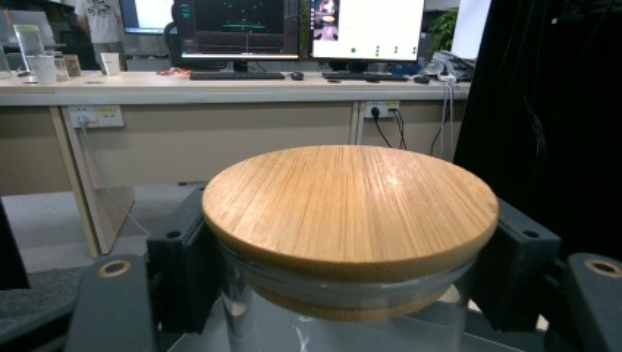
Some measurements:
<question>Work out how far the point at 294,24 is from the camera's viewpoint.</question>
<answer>162 centimeters</answer>
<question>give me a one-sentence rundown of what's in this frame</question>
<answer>A clear jar with a round wooden lid sits between dark gripper fingers, with a desk holding monitors and keyboards behind it.</answer>
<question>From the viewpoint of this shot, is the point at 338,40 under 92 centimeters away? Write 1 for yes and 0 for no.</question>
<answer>0</answer>
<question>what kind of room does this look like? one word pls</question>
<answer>Office</answer>
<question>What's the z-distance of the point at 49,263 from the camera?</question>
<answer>138 centimeters</answer>
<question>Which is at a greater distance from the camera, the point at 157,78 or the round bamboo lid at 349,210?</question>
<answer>the point at 157,78</answer>
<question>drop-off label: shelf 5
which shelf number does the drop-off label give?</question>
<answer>The label gives shelf 5.</answer>
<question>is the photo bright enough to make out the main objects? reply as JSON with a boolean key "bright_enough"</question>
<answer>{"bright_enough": true}</answer>
